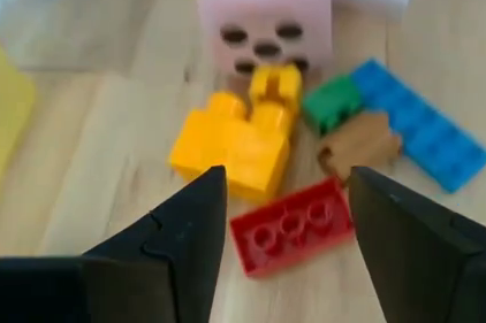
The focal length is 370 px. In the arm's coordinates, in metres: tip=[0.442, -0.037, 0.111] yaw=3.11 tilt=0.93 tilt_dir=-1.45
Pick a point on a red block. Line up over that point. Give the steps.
Red block: pixel (290, 231)
Going straight down, the gripper lands at: (317, 257)
Gap right in the picture ~ -0.013 m
Gap up in the picture ~ 0.015 m
Picture right, in the arm's axes = (cos(yaw), sin(yaw)) = (cos(3.11), sin(3.11)) = (-1.000, 0.032)
Picture up, in the arm's axes = (-sin(yaw), cos(yaw)) = (-0.032, -1.000)
Move = gap right * picture right + gap up * picture up = -0.013 * (-1.000, 0.032) + 0.015 * (-0.032, -1.000) = (0.013, -0.015) m
New position = tip + move = (0.442, -0.037) + (0.013, -0.015) = (0.455, -0.052) m
Length of the move = sqrt(0.013**2 + (-0.015)**2) = 0.01985 m
Lined up before the move (within 0.02 m)? 0.01985 < 0.02, so yes
